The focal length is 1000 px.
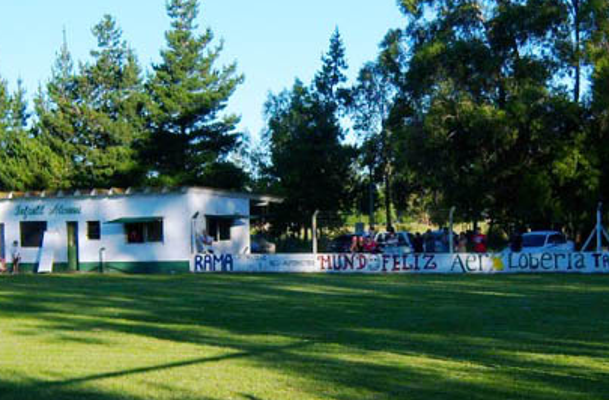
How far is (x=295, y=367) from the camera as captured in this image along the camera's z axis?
44.4 ft

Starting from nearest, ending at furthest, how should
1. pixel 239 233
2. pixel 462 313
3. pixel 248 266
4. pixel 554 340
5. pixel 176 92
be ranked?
1. pixel 554 340
2. pixel 462 313
3. pixel 248 266
4. pixel 239 233
5. pixel 176 92

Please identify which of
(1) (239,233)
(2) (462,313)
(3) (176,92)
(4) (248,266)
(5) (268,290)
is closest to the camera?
(2) (462,313)

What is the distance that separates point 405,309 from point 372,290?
6374 mm

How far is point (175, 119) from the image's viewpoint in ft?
218

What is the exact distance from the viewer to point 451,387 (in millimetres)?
11576

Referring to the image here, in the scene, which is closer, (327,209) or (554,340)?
(554,340)

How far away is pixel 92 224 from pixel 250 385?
38089 mm

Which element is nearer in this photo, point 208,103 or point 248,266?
point 248,266

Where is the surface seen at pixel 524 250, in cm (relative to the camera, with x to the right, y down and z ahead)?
(871, 202, 3906)

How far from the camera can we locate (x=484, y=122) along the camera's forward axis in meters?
44.1

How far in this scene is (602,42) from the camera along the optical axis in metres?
42.8

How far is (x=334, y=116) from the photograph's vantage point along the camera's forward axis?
72.2 metres

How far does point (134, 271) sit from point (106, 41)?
84.0 feet

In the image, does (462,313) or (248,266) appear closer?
(462,313)

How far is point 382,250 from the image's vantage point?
51302 millimetres

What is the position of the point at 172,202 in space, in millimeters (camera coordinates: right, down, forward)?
(-6035, 77, 46983)

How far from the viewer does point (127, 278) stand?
133ft

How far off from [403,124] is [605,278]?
18109 millimetres

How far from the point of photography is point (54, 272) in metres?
47.4

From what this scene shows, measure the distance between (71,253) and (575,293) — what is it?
29558mm

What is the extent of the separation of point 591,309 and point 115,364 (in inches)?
443

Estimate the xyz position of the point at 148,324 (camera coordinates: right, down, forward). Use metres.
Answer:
(-3.06, 2.44, 20.36)
